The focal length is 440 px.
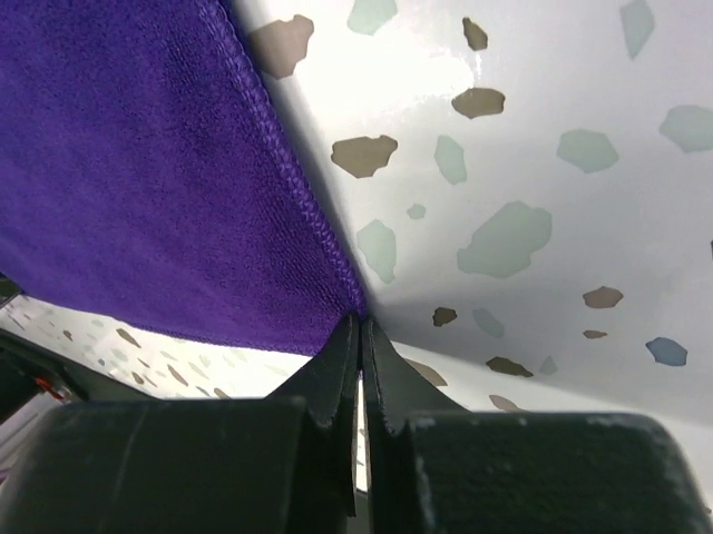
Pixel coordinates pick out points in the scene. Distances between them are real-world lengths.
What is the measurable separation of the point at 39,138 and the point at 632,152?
0.640ft

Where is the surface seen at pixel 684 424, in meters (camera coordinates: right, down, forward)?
(0.084, 0.040, 0.114)

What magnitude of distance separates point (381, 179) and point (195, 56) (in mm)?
55

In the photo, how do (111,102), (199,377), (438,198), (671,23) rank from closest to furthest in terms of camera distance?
(671,23)
(438,198)
(111,102)
(199,377)

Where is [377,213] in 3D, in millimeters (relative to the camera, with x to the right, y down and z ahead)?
(3, -16, 118)

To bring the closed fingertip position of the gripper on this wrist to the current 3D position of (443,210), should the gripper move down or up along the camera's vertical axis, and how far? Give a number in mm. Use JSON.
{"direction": "up", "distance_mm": 33}

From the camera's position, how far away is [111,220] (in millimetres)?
178

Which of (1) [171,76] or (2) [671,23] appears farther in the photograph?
(1) [171,76]

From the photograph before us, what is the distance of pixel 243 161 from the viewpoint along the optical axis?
12.3 cm

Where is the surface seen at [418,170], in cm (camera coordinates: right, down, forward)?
(1.2, -2.4, 10.3)

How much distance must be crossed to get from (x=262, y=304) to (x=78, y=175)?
8.8 cm

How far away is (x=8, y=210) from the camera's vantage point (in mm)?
219

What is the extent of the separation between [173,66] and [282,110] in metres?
0.03

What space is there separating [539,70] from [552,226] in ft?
0.11

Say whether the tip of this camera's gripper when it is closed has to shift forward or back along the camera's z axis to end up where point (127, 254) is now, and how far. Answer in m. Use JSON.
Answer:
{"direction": "forward", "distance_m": 0.041}

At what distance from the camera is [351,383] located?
0.09 meters

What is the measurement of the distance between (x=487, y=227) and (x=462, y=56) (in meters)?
0.04

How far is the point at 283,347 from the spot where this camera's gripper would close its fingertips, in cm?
4.5

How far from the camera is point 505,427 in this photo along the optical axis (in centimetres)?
3.2

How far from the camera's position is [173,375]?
289mm

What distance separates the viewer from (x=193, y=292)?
7.22 inches

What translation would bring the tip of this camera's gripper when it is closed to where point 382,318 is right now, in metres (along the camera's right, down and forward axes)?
(0.007, -0.003, -0.004)

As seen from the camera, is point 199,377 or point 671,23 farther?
point 199,377

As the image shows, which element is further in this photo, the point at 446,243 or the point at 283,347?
the point at 283,347

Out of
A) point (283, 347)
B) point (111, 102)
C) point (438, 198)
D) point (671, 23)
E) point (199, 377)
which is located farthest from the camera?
point (199, 377)

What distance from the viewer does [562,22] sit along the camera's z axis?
0.07 meters

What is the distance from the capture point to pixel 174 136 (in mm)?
129
